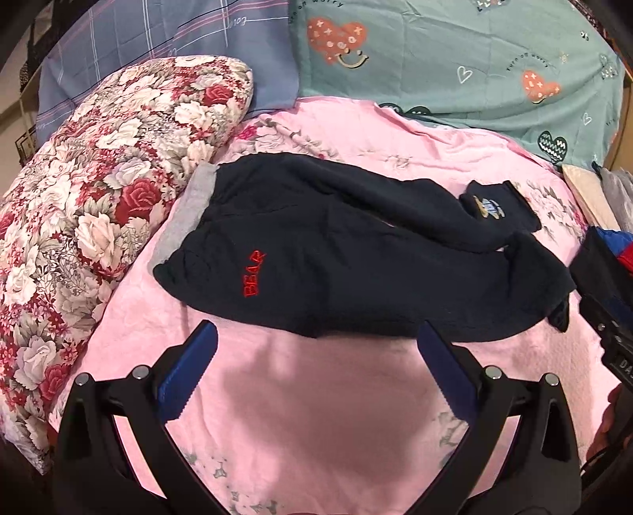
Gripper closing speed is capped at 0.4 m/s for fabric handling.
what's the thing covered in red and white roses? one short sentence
It's a pillow with a floral print.
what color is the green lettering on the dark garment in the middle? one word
Red
I'm wondering how far the spot at (287, 360) is from the dark pants at (356, 269). Measure in millimetres. Answer in JSON.
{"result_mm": 117}
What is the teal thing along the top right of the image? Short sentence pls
It's a piece of fabric printed with hearts and smiley faces.
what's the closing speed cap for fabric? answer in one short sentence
The gripper closing speed is capped at 0.4 m/s.
